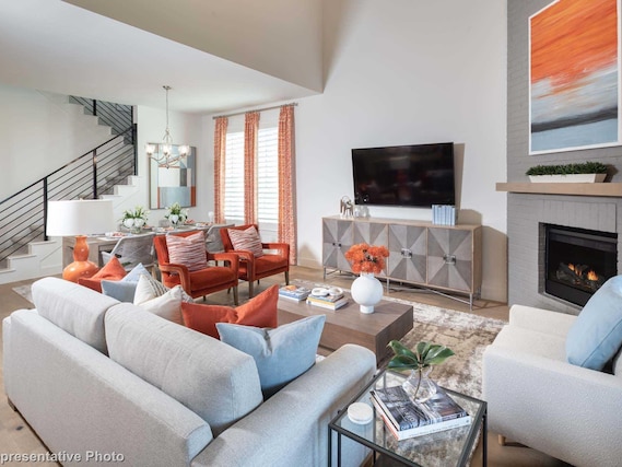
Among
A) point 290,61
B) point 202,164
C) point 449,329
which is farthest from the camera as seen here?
point 202,164

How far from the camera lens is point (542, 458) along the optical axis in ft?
6.27

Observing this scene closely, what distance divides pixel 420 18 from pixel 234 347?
16.6 ft

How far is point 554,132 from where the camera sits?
3.48 meters

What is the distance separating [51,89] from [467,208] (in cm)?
602

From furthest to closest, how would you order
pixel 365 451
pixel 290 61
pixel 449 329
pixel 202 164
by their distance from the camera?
1. pixel 202 164
2. pixel 290 61
3. pixel 449 329
4. pixel 365 451

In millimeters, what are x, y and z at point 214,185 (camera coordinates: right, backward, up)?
(-1916, -7687, 962)

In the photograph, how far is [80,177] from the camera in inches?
285

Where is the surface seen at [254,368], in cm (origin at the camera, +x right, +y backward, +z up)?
(-20, -134, -47)

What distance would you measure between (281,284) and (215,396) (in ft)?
13.8

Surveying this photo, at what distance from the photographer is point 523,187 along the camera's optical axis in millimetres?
3683

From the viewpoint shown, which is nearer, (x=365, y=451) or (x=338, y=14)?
(x=365, y=451)

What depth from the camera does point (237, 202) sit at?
24.4ft

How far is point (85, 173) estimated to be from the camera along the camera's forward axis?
727 cm

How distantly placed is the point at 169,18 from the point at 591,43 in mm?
3790

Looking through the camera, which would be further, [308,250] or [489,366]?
[308,250]

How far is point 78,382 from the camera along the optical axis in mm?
1639

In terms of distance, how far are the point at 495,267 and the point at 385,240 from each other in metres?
1.38

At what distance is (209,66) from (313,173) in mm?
2289

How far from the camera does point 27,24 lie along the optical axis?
346 cm

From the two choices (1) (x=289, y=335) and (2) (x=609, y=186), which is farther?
(2) (x=609, y=186)

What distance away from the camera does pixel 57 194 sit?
6.87 meters

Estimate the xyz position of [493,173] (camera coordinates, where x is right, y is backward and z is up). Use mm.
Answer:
(2193, -4499, 721)
